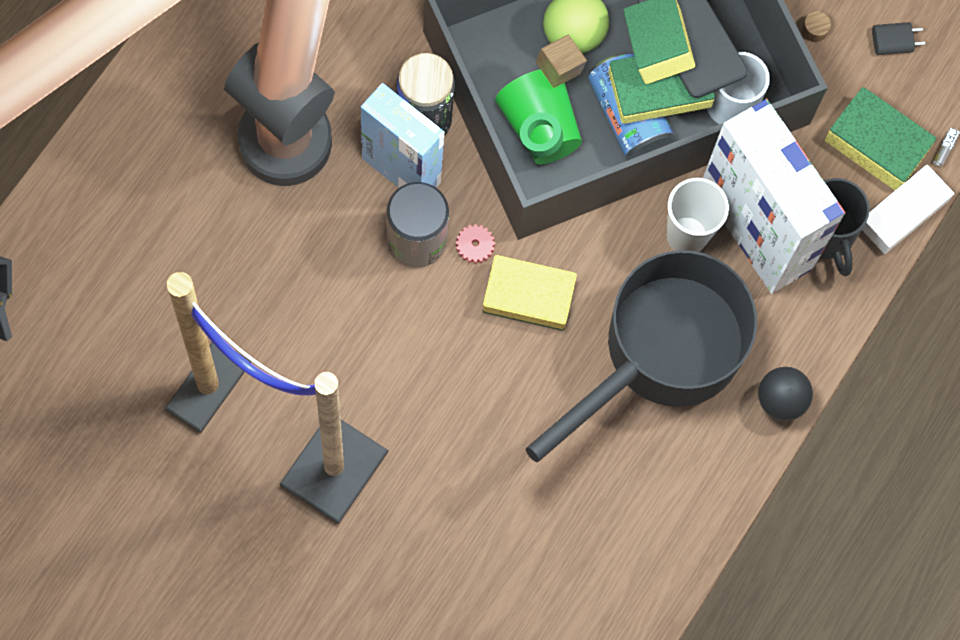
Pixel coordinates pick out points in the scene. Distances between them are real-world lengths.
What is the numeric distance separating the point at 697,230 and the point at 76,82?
53.13 inches

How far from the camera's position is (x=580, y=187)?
273.6cm

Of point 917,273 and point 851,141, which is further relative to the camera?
point 917,273

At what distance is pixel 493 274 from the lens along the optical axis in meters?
2.784

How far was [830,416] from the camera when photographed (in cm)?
366.7

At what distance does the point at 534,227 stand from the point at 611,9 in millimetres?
318

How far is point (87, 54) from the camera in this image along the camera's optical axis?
2.317m

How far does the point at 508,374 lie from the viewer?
2783 mm

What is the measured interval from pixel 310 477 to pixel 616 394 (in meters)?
0.374

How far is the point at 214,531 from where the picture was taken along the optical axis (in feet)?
8.904

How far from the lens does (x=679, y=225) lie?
8.961ft

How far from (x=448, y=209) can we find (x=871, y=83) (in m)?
0.587

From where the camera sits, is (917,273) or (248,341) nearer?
(248,341)

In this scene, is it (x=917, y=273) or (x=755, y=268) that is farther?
(x=917, y=273)

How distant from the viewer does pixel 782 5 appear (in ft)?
9.204

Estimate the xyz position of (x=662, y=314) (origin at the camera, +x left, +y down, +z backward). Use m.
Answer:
(-0.222, -0.007, -2.808)

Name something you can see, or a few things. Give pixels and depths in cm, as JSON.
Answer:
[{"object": "cube", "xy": [561, 61], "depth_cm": 276.5}, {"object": "sponge", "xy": [658, 39], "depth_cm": 275.9}]

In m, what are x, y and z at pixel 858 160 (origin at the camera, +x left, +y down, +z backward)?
(-0.470, -0.198, -2.867)
